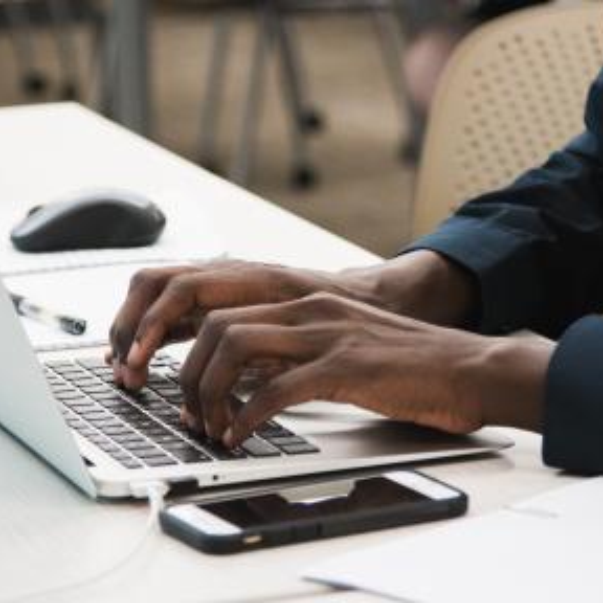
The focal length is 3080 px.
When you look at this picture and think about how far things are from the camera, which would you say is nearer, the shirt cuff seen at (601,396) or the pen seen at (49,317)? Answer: The shirt cuff.
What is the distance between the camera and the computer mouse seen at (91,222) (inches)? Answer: 75.6 inches.
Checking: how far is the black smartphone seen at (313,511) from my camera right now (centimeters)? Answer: 142.0 centimeters.
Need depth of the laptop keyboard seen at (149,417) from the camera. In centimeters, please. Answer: 152.8 centimeters.
